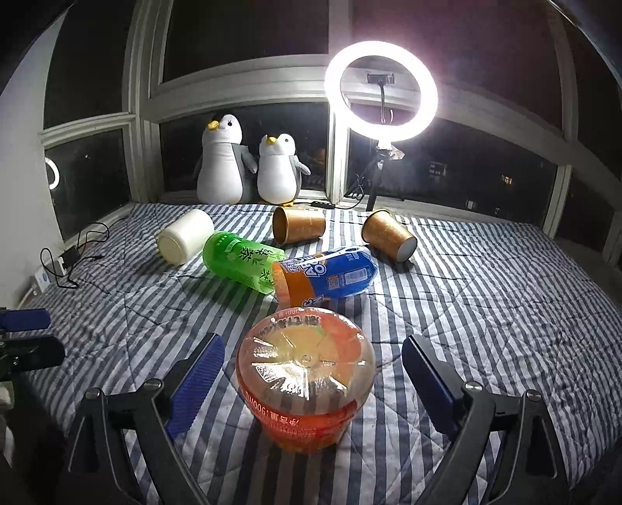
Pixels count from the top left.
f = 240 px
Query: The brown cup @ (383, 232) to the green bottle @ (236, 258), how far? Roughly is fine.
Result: about 24 cm
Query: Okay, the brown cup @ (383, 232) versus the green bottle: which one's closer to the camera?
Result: the green bottle
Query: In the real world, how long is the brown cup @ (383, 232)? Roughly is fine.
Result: about 10 cm
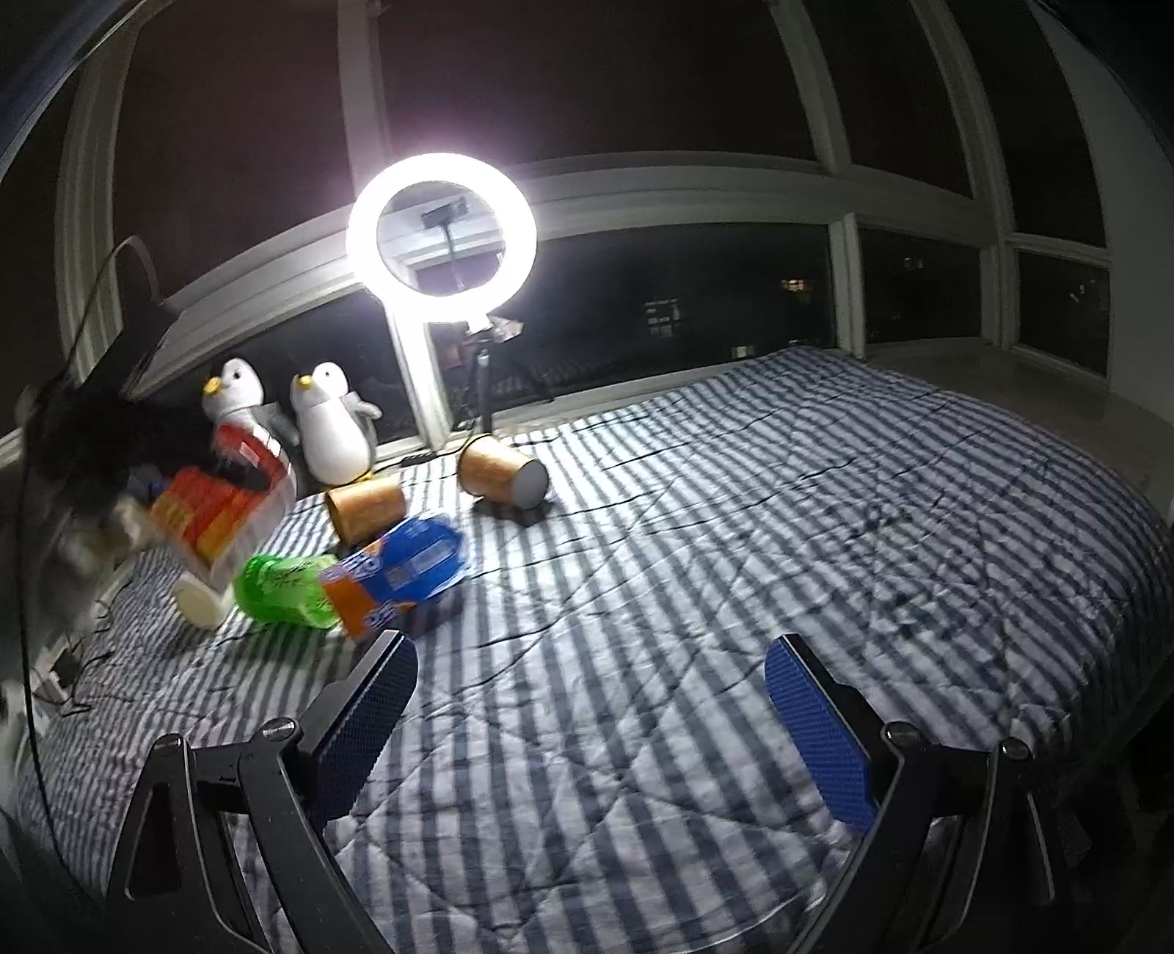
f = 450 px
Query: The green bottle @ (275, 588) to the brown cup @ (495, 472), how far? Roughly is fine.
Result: about 25 cm
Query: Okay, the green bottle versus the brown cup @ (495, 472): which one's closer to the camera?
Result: the green bottle
